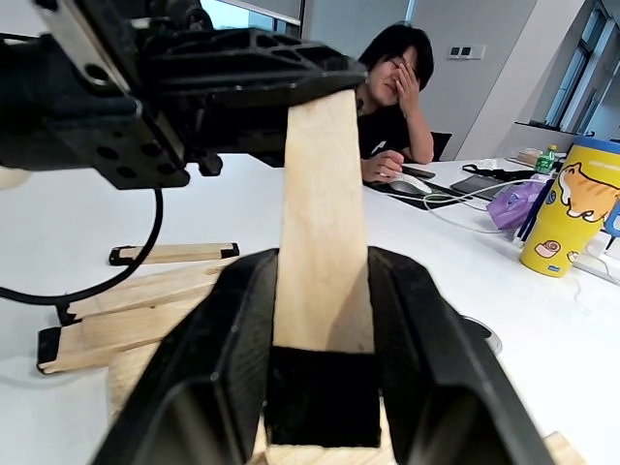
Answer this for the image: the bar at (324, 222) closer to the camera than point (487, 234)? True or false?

True.

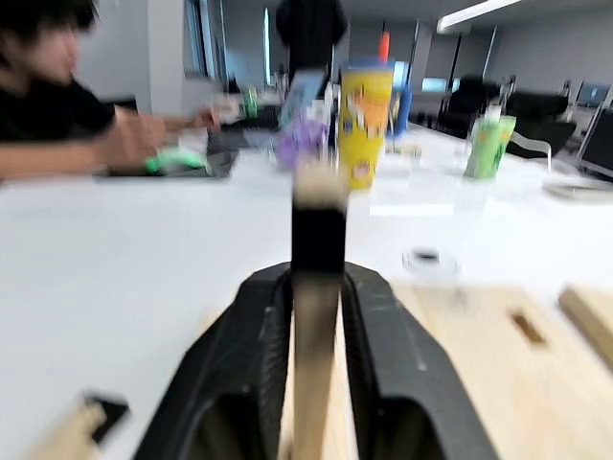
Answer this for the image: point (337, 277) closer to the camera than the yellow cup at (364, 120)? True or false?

True.

